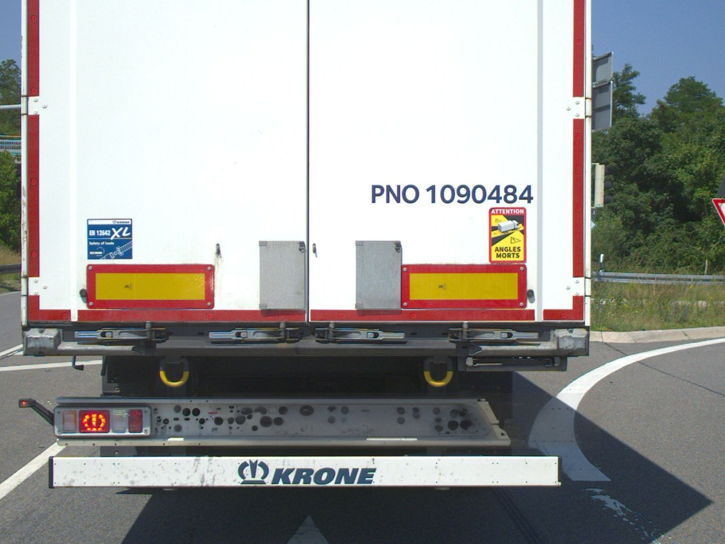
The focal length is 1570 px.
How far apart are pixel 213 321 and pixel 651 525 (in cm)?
309

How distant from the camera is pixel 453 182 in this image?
7.42m

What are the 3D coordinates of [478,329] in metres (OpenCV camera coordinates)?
(0.52, 0.25, 6.99)

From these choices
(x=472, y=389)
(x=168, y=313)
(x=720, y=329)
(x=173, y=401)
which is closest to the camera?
(x=168, y=313)

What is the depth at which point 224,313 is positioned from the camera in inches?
276

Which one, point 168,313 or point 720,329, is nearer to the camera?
point 168,313

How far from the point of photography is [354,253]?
737cm

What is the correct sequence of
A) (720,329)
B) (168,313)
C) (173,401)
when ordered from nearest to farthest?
1. (168,313)
2. (173,401)
3. (720,329)

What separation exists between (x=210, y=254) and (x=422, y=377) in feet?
6.59

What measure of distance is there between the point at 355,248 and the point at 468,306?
0.69 m

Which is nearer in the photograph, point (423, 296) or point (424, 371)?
point (423, 296)

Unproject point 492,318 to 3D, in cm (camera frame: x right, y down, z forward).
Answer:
(58, 21, 704)

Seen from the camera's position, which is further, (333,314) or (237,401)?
(237,401)

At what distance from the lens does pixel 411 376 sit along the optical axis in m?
9.00

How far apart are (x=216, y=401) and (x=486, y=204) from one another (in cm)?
278

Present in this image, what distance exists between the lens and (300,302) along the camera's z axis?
23.6 ft

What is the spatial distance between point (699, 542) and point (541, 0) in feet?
9.69

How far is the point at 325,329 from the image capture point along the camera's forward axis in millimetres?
6945

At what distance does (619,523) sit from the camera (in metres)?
8.80

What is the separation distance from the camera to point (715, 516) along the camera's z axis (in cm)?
898

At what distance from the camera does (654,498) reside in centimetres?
964

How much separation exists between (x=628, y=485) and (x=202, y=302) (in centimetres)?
427

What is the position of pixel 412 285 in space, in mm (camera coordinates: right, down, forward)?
(225, 63, 7020)
